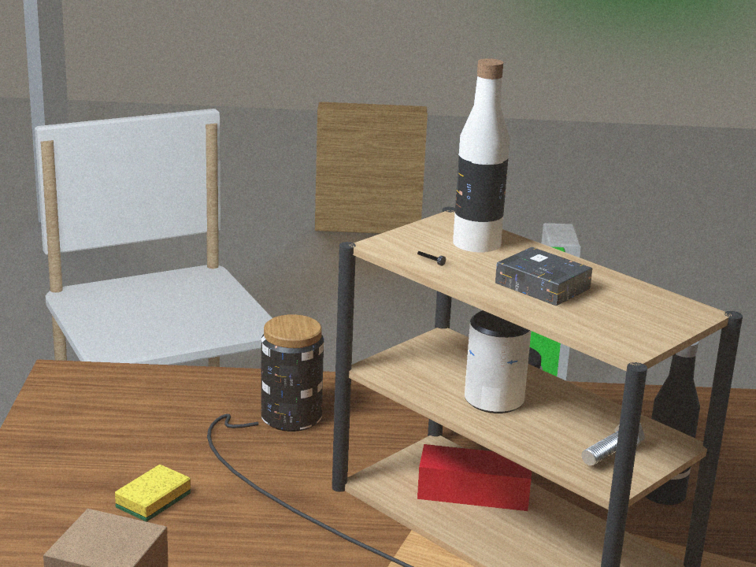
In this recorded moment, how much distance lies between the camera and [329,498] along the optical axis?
5.782ft

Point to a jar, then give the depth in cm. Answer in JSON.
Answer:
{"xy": [291, 372], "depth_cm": 187.1}

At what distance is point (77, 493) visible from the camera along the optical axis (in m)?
1.75

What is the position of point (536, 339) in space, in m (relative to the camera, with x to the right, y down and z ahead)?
(0.344, 0.122, 2.885)

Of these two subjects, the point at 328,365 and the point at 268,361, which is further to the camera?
the point at 328,365

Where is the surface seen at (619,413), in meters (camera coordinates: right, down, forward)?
(0.296, 0.159, 1.633)

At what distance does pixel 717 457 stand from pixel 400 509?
0.41 metres

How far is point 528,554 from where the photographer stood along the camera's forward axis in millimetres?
1647

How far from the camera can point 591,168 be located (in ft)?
17.83

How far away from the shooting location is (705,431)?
1560 mm

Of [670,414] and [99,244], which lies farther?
[99,244]

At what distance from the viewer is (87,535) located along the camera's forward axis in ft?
4.96

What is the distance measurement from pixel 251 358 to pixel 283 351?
6.375ft

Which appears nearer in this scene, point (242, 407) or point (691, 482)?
point (691, 482)

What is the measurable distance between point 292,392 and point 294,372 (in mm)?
32

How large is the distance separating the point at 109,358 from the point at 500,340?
1.39 meters

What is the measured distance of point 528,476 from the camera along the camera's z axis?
1720 millimetres

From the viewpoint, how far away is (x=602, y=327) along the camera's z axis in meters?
1.46
